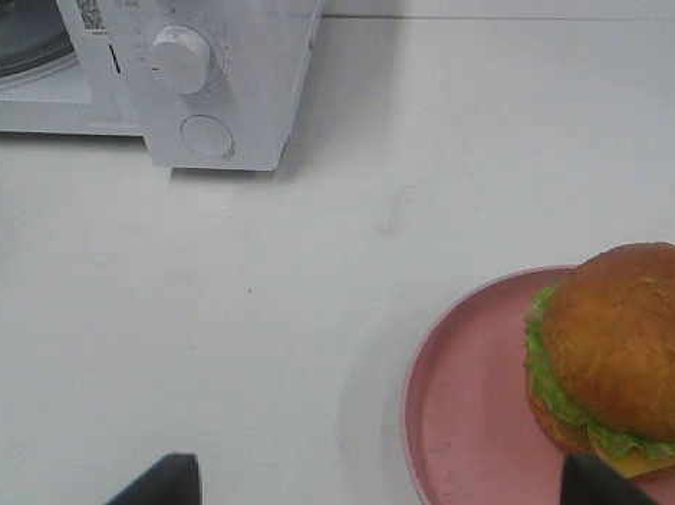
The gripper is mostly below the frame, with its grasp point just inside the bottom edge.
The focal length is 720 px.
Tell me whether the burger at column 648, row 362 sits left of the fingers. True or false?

false

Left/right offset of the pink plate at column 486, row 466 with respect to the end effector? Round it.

Just about 6 centimetres to the right.

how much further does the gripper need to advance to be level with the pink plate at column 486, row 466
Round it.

22 centimetres or so.

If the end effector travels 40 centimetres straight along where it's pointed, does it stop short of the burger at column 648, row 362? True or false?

false

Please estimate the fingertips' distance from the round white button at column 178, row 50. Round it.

Around 38 centimetres, I'd say.

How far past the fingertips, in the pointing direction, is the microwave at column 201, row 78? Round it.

Looks like 37 centimetres.

